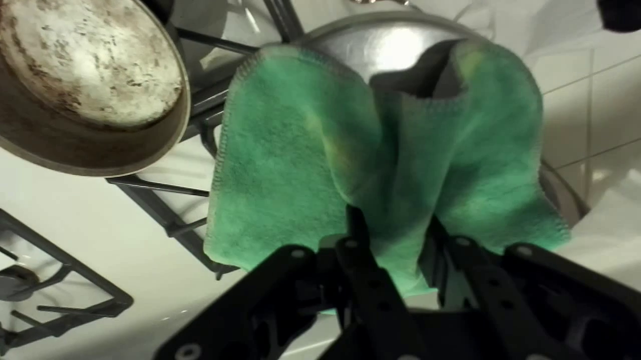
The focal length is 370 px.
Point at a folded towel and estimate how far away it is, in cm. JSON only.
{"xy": [280, 164], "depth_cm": 15.2}
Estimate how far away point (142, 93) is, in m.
0.319
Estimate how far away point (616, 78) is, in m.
0.374
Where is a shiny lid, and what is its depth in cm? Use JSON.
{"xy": [350, 47], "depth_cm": 14.0}
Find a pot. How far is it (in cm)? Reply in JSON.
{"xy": [95, 150], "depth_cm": 32.4}
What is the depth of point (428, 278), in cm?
15.0
